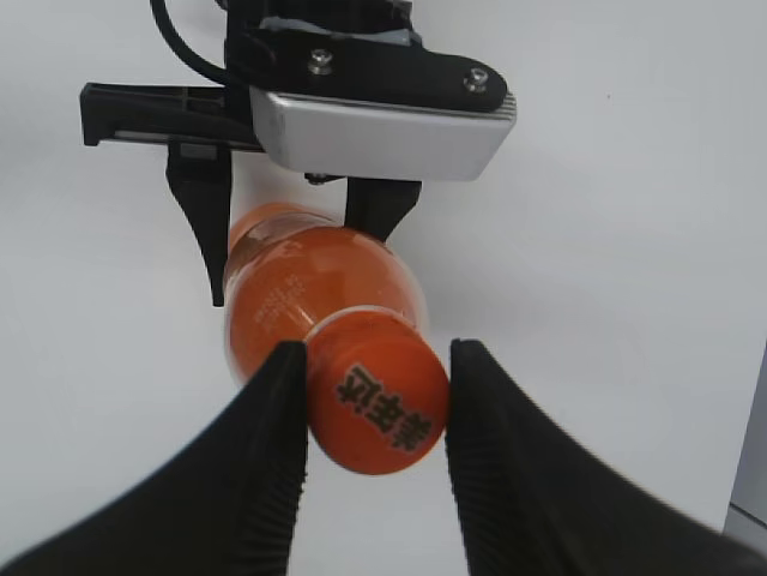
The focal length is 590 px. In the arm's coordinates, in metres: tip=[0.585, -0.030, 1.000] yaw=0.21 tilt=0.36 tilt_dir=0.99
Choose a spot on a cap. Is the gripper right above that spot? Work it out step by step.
Cap: pixel (378, 406)
Spot straight below the gripper: (380, 389)
Error right in the picture ≈ -0.003 m
Error up in the picture ≈ 0.001 m
Picture right, in the arm's axes = (cos(yaw), sin(yaw)) = (cos(0.21), sin(0.21)) = (0.978, 0.208)
Picture up, in the arm's axes = (-sin(yaw), cos(yaw)) = (-0.208, 0.978)
Move = error right × picture right + error up × picture up = -0.003 × (0.978, 0.208) + 0.001 × (-0.208, 0.978) = (-0.003, 0.000) m
Target = tip + move = (0.585, -0.030) + (-0.003, 0.000) = (0.582, -0.030) m
Distance to move = √((-0.003)² + 0.000²) = 0.003 m
Lined up (within 0.02 m)? 0.003 < 0.02, so yes
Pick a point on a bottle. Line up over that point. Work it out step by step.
Bottle: pixel (312, 289)
Spot straight below the gripper: (380, 389)
Error right in the picture ≈ -0.009 m
Error up in the picture ≈ 0.016 m
Picture right, in the arm's axes = (cos(yaw), sin(yaw)) = (cos(0.21), sin(0.21)) = (0.978, 0.208)
Picture up, in the arm's axes = (-sin(yaw), cos(yaw)) = (-0.208, 0.978)
Move = error right × picture right + error up × picture up = -0.009 × (0.978, 0.208) + 0.016 × (-0.208, 0.978) = (-0.012, 0.014) m
Target = tip + move = (0.585, -0.030) + (-0.012, 0.014) = (0.573, -0.016) m
Distance to move = √((-0.012)² + 0.014²) = 0.018 m
Lined up before moving (within 0.02 m)? 0.018 < 0.02, so yes
